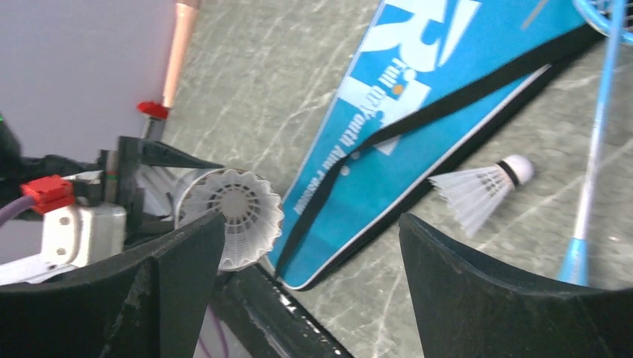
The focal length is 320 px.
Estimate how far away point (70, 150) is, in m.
0.631
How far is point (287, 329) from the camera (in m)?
0.446
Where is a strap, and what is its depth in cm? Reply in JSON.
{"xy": [572, 42], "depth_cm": 26.1}
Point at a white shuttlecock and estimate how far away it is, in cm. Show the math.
Location: (473, 189)
Endpoints: (449, 207), (524, 157)
Size in the image = sqrt((524 - 449)^2 + (207 - 157)^2) = 90 px
Real size ≈ 7.7 cm
Depth = focal length * real size / size in the image = 320 * 7.7 / 90 = 27.4 cm
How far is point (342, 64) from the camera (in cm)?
41.7
